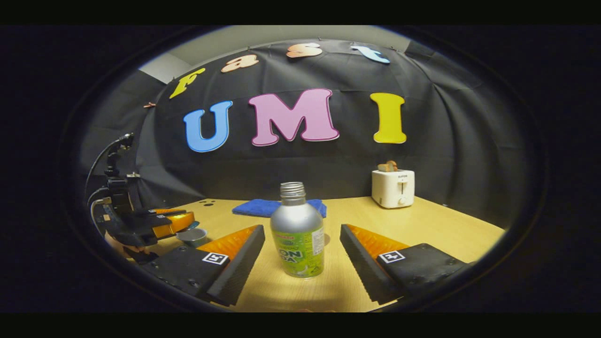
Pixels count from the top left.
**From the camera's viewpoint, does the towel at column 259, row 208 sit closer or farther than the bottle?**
Farther.

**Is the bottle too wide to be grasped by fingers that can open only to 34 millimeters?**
Yes.

